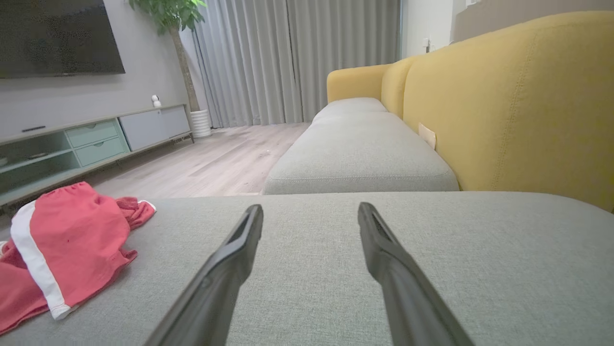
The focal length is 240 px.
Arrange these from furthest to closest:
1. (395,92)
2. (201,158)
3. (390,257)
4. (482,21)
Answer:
(201,158), (395,92), (482,21), (390,257)

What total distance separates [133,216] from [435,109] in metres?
0.98

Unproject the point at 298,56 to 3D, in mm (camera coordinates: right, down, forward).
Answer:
(-130, -2003, 3464)

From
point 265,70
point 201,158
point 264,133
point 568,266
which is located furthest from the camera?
point 265,70

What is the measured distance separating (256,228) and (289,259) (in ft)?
0.69

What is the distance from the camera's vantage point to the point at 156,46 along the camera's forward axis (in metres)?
2.88

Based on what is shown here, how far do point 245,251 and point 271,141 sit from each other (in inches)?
107.22

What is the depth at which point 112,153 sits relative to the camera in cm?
200.9

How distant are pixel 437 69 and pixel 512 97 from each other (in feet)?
1.66

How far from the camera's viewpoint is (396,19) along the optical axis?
3088mm

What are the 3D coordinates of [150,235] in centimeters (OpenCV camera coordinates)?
(-26.1, 7.1, 38.8)

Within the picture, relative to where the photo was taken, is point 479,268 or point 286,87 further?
point 286,87

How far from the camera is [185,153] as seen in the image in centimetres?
263.2

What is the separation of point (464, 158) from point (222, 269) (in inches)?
28.87

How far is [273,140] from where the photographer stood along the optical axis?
2.75 m

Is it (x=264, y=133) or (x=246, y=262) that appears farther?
(x=264, y=133)

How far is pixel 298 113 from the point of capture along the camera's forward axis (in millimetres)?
3801

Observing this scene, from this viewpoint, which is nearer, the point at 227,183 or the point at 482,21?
the point at 482,21

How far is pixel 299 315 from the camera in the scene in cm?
22.6

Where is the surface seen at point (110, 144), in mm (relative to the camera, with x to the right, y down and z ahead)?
(-1697, -410, 1993)

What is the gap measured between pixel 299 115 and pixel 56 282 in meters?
3.79

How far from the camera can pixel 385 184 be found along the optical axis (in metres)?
0.63

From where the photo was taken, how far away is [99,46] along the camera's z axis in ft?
6.97
